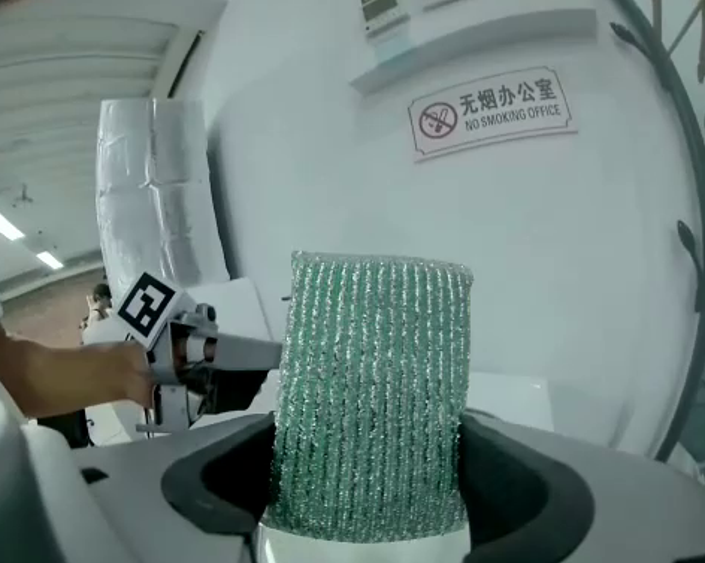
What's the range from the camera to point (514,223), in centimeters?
28.4 cm.
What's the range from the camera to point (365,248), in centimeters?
45.8 cm.
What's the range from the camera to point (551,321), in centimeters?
26.0 cm.
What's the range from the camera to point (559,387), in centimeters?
25.4 cm.
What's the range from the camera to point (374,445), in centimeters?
6.9 cm.
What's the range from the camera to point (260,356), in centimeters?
19.4 cm.
